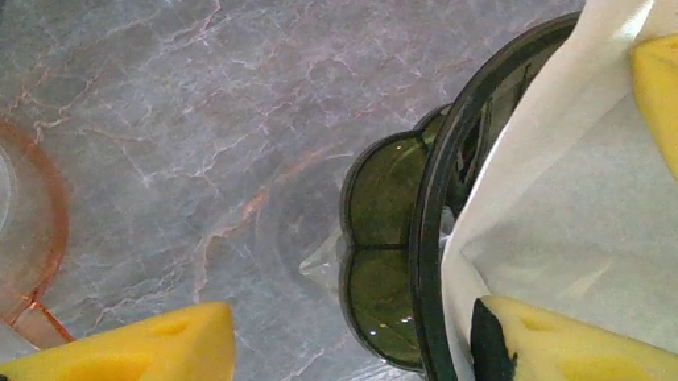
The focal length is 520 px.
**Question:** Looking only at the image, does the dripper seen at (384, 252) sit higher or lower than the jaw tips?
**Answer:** In the image, the dripper seen at (384, 252) appears higher than the jaw tips.

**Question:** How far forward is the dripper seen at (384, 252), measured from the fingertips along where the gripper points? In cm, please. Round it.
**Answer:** Only counting the approach direction, the dripper seen at (384, 252) is forward of the fingertip plane by 6 centimetres.

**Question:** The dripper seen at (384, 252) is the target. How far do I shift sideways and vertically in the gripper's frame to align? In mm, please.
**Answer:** The sideways and vertical offset from the gripper's axis to the dripper seen at (384, 252) is 10 millimetres to the right and 29 millimetres down.

